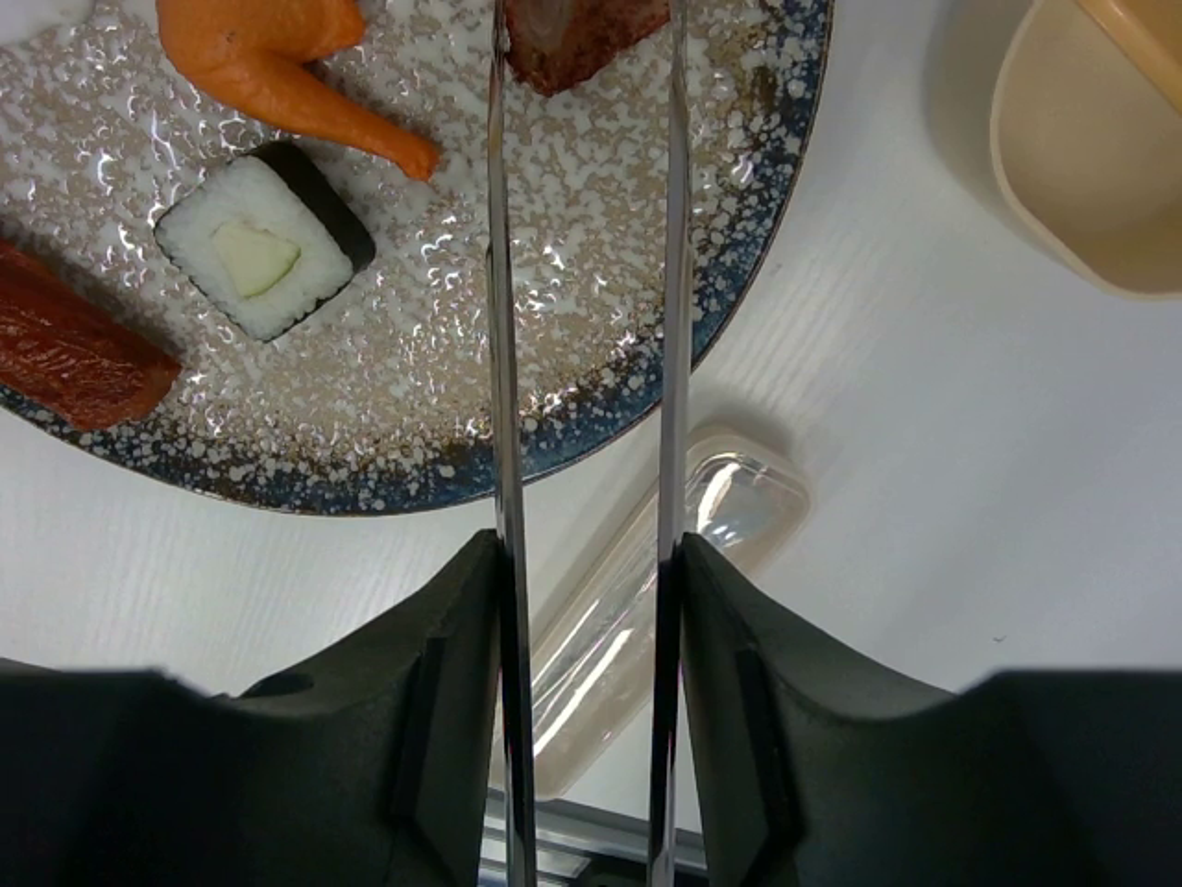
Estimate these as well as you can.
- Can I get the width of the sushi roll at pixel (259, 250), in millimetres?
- about 44 millimetres
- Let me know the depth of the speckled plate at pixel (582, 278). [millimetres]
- about 219 millimetres
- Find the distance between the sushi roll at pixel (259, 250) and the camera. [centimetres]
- about 18.9 centimetres
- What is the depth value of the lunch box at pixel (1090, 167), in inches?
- about 8.3 inches
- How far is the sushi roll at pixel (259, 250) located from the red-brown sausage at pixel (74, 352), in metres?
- about 0.068 metres
